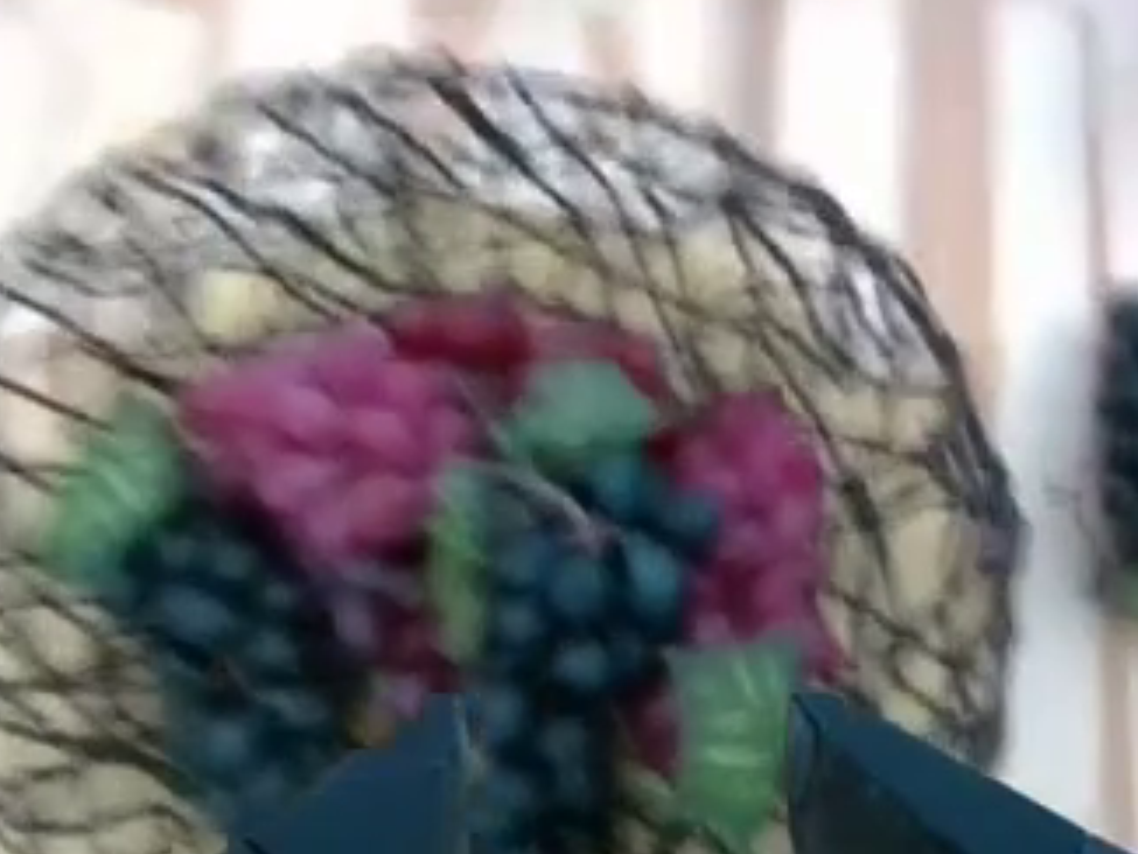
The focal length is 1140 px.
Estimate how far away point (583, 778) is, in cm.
32.1
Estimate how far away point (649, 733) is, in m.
0.319
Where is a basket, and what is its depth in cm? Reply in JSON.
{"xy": [393, 176], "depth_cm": 38.5}
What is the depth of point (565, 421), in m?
0.324
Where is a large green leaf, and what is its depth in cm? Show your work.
Position in the image: (124, 491)
Opposite edges: (46, 564), (177, 433)
Span in pixels = sqrt((177 - 46)**2 + (564 - 433)**2) = 185 px
Physical span ~ 5.6 cm
Depth = focal length * physical span / span in pixels = 1140 * 5.6 / 185 = 34.5 cm
